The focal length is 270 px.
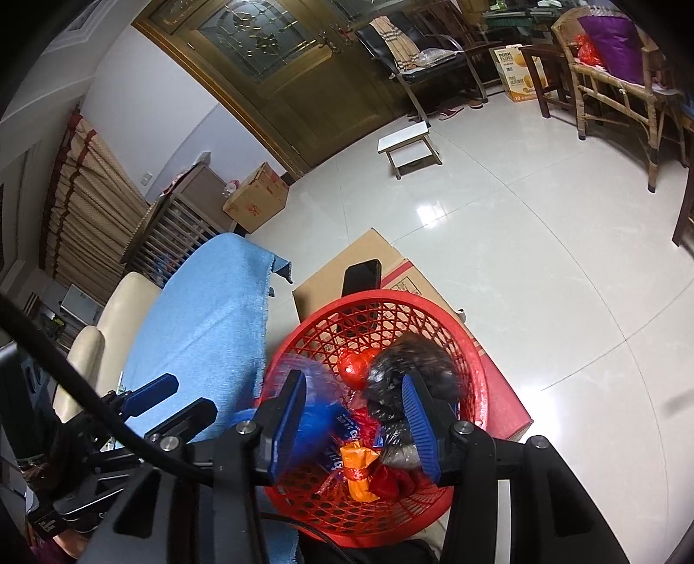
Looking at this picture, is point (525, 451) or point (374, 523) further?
point (374, 523)

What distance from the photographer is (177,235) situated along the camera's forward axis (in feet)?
6.281

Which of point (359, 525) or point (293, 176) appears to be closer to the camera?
point (359, 525)

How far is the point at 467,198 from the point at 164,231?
2306mm

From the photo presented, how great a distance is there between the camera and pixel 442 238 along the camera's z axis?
998 millimetres

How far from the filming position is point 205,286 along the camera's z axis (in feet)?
1.508

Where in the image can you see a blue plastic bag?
[319, 419]

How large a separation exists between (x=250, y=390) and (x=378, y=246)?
35.6 centimetres

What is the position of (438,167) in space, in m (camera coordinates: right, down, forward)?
(0.476, -0.752, 1.259)

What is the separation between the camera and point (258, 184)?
1949mm

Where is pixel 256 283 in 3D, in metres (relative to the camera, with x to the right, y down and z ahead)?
(-0.131, -0.030, 0.352)

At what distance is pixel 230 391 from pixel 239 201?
2171 mm

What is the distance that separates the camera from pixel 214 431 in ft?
0.741

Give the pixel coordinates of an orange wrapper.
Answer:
(358, 471)

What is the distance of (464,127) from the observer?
1337 millimetres

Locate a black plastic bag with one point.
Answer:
(412,365)

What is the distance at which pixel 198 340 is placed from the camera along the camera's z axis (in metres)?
0.358

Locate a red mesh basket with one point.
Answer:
(463, 340)

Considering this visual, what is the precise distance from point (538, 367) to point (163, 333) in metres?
0.955

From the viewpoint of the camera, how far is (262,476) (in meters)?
0.062

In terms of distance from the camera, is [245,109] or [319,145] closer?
[245,109]
